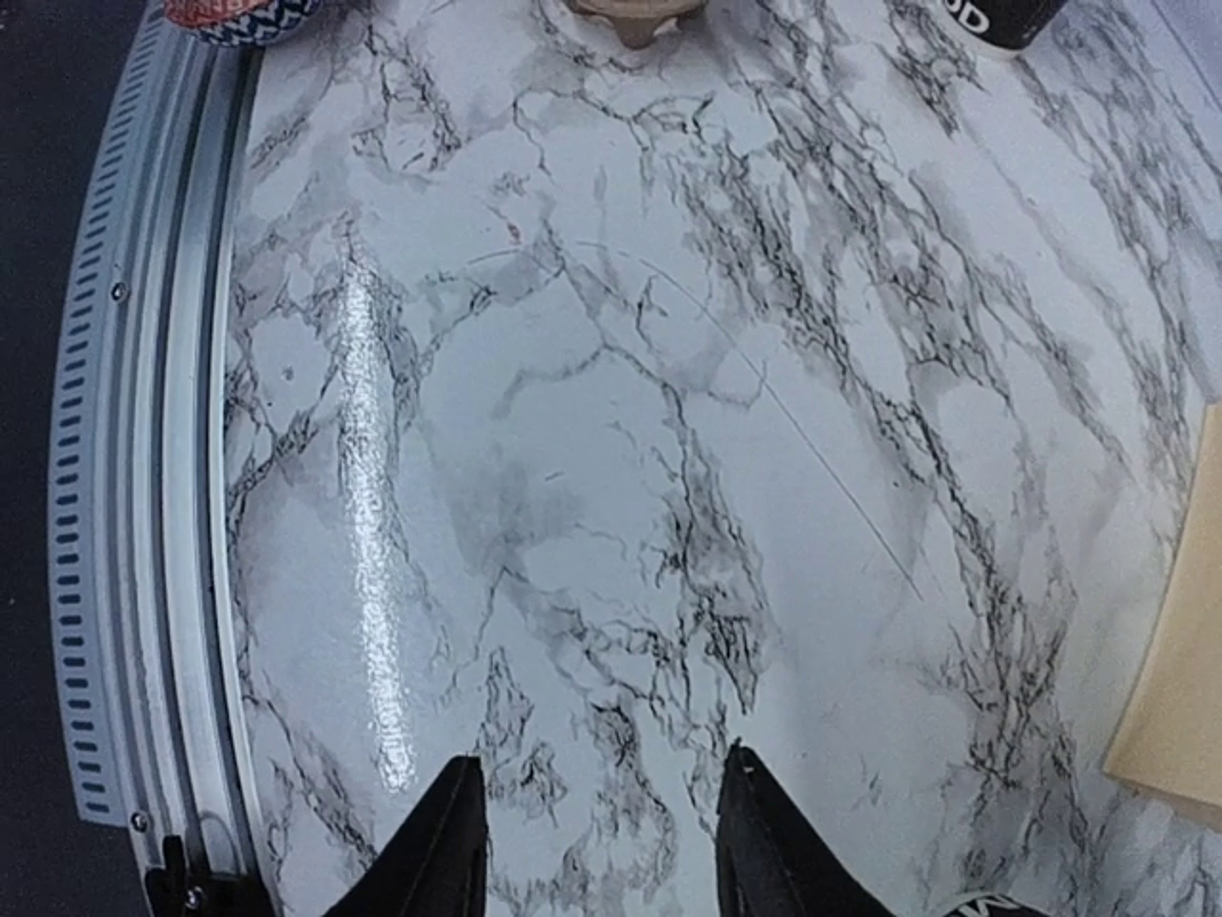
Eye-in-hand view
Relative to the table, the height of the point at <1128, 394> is 0.0 cm.
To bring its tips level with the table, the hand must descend 15.6 cm.
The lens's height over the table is 25.8 cm.
